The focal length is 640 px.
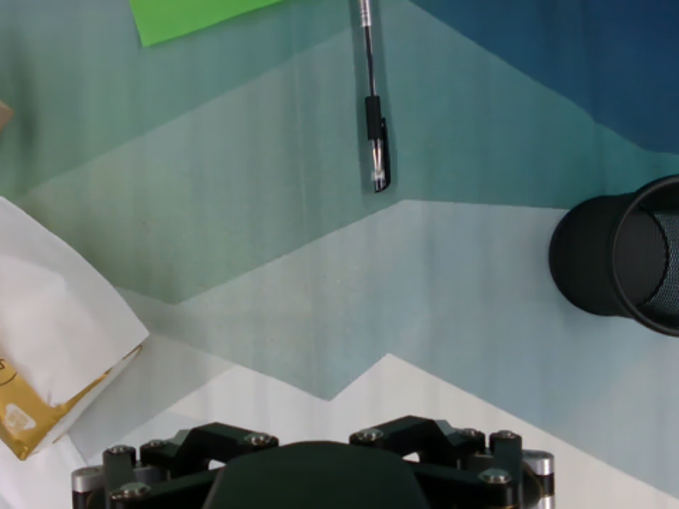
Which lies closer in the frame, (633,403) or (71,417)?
(71,417)

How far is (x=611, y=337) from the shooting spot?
1.489 ft

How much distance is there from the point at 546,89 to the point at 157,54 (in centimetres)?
26.9

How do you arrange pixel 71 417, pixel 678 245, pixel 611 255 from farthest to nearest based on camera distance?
pixel 678 245 → pixel 71 417 → pixel 611 255

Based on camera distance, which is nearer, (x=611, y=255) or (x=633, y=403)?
(x=611, y=255)

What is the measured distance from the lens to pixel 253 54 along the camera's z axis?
441 millimetres

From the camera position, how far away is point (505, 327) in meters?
0.45

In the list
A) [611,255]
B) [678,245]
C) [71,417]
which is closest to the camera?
[611,255]

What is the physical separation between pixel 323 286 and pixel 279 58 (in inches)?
6.30

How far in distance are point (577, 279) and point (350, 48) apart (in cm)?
21.6

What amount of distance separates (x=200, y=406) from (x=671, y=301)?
0.32 m

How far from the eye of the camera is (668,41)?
45.4 cm

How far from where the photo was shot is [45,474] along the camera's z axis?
1.424ft

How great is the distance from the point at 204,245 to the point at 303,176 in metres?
0.08

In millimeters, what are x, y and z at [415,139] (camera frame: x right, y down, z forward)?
(52, -80, 447)

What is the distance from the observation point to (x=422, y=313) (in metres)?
0.45

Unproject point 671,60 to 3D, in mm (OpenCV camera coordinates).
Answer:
(230, -135, 454)

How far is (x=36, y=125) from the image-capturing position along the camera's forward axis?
43.5 cm

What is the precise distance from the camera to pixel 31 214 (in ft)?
1.43

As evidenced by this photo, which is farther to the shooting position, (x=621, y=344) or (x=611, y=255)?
(x=621, y=344)

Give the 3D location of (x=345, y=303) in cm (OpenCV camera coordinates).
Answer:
(0.4, 3.4, 44.5)

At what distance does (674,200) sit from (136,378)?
1.219 ft

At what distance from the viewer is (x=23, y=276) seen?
0.38 metres
